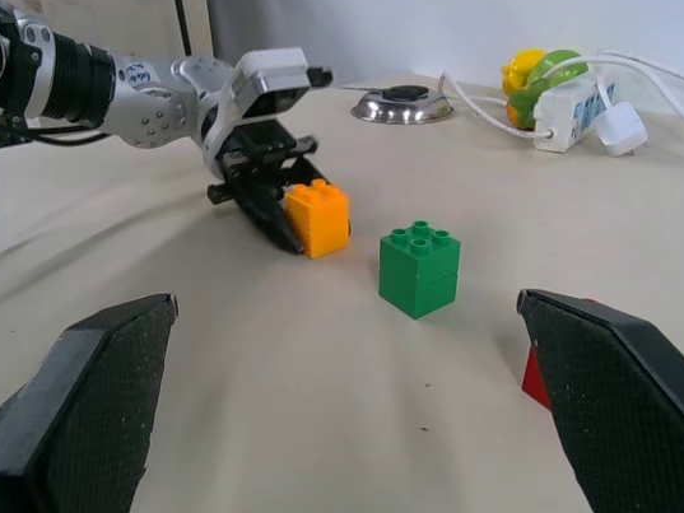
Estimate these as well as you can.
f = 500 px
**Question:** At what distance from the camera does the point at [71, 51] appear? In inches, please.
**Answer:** 13.0 in from the camera.

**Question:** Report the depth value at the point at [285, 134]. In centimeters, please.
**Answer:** About 38.1 cm.

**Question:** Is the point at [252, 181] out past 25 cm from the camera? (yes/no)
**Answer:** Yes

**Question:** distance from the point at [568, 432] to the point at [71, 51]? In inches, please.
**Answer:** Best guess: 14.5 in.

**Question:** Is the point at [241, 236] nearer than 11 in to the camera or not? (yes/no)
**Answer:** No

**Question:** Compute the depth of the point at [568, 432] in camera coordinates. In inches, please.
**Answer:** The point at [568, 432] sits about 3.4 in away.

